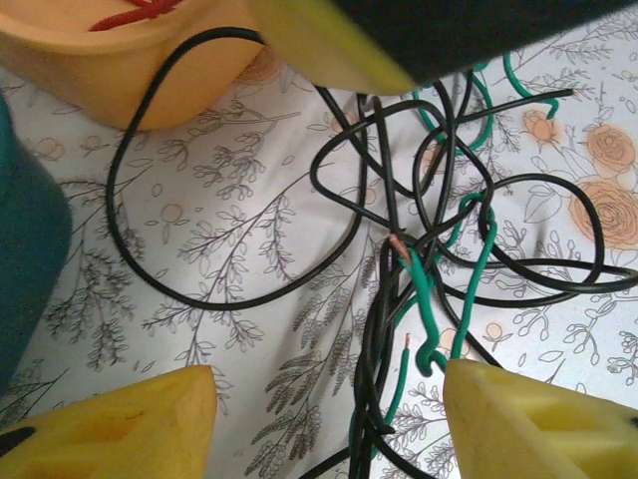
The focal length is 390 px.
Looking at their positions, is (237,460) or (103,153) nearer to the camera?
(237,460)

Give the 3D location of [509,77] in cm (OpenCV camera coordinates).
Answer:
(10.2, -8.9, 21.0)

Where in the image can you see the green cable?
(424, 299)

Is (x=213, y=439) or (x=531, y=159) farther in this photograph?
(x=531, y=159)

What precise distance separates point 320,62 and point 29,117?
187mm

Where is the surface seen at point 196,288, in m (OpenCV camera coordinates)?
(-0.052, 0.020, 0.162)

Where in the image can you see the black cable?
[217, 306]

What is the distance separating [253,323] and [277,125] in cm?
9.8

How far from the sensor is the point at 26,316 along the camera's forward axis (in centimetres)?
13.5

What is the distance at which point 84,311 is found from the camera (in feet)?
0.507

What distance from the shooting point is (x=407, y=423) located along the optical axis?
150 millimetres

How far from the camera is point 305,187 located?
0.599ft

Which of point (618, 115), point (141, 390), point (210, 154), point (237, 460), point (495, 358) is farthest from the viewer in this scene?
point (618, 115)

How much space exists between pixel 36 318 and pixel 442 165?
0.185m

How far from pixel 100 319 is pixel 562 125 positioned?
24.4 cm

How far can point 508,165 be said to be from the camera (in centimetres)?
19.6

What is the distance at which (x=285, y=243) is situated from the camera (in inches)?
6.76

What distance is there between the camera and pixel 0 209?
0.107m

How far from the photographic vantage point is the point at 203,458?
0.088 meters
